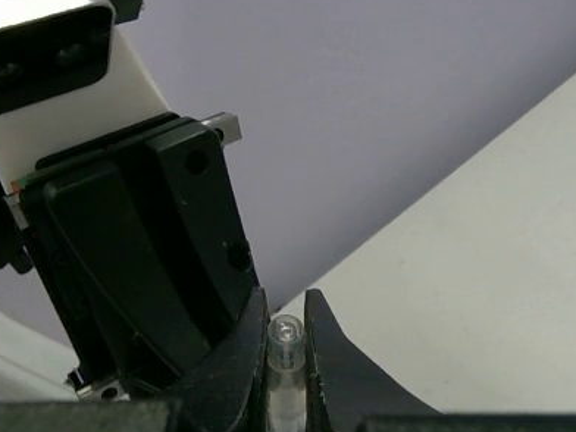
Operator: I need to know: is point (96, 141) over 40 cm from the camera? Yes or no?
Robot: No.
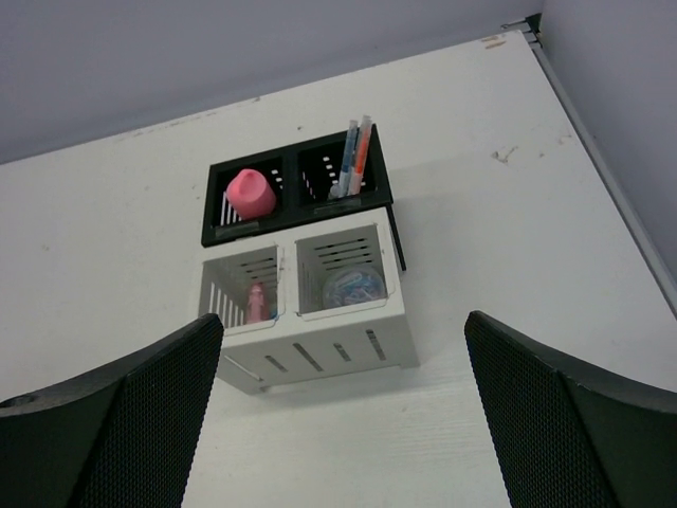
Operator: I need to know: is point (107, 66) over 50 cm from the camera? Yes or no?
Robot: Yes.
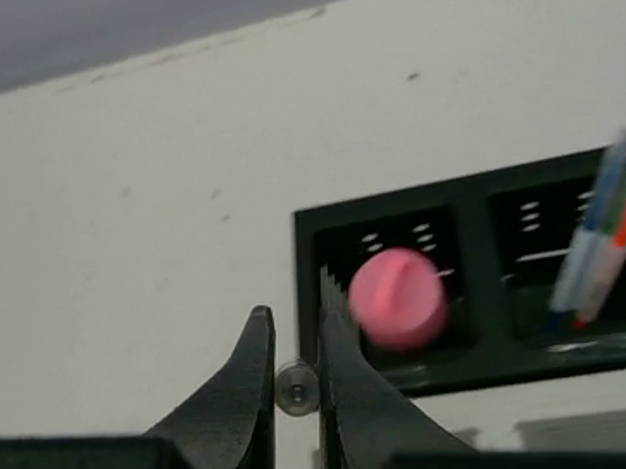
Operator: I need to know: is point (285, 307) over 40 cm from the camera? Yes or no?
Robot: Yes.
